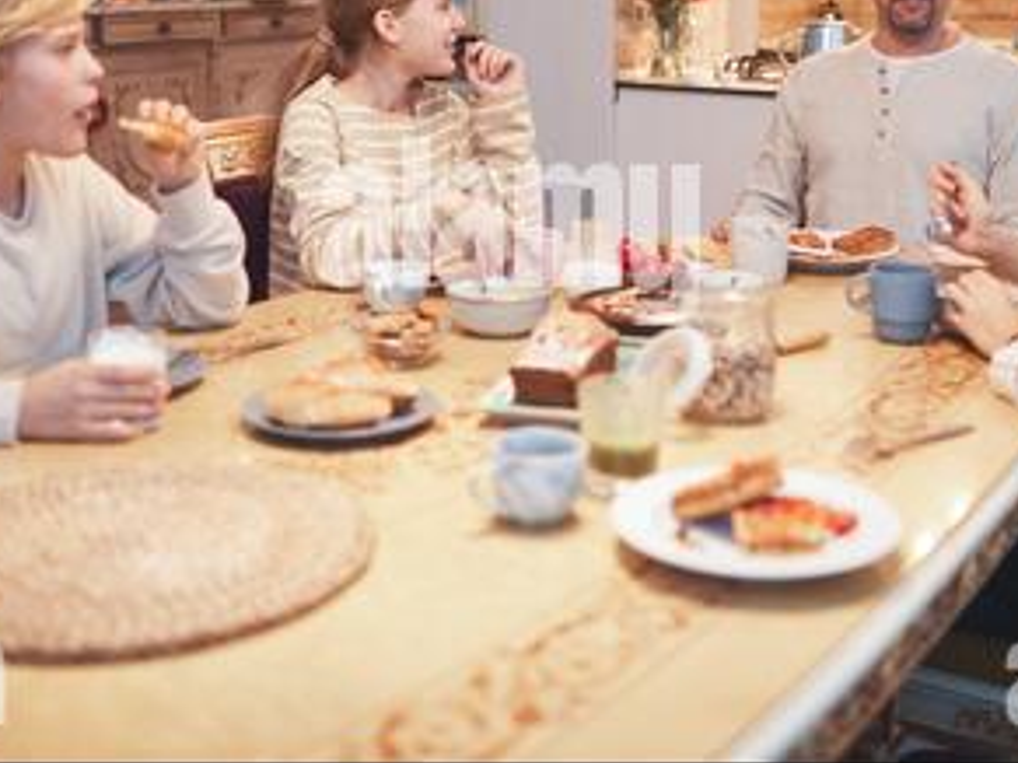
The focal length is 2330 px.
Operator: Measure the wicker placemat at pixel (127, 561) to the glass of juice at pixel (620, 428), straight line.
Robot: Approx. 1.5 feet
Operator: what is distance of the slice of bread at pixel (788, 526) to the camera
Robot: Approx. 6.3 feet
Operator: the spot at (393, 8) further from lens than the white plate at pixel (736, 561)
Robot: Yep
